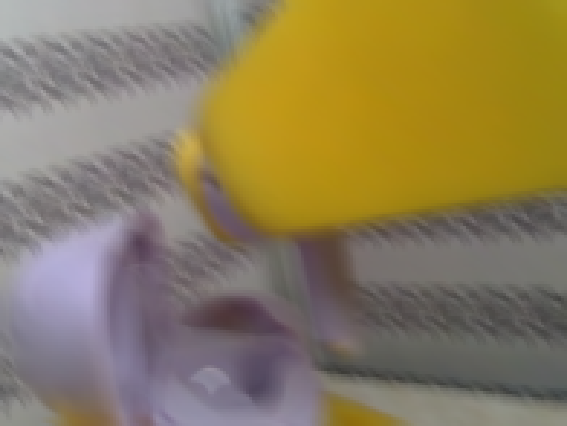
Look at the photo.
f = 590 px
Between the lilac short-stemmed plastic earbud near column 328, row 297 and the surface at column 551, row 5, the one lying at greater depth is the lilac short-stemmed plastic earbud near column 328, row 297.
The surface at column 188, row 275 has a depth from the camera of 75.5 cm.
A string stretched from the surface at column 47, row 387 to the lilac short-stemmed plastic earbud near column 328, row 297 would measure 3.3 cm.
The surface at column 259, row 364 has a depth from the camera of 7.3 cm.
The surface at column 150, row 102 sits 71.9 cm from the camera.
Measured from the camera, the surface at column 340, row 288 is 7.0 cm away.
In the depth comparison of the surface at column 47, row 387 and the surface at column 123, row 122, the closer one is the surface at column 47, row 387.
